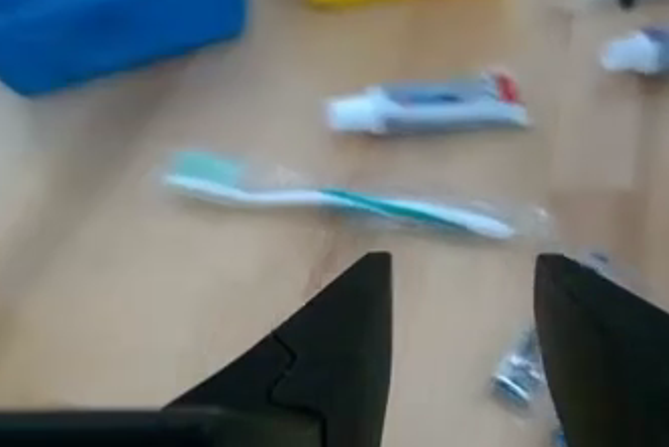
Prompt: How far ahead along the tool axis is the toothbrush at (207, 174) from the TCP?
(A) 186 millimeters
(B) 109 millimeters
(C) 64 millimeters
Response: A

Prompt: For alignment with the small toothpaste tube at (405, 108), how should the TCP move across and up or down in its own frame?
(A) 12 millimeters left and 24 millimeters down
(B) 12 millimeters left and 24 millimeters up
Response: A

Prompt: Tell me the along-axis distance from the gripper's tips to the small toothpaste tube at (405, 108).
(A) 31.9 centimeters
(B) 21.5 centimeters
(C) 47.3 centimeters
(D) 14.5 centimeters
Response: B

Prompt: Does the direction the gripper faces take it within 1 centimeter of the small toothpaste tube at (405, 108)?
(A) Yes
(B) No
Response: B

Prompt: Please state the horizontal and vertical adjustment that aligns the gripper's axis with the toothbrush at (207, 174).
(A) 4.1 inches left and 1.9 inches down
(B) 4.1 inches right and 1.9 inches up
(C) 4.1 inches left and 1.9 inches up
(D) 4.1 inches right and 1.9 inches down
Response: A

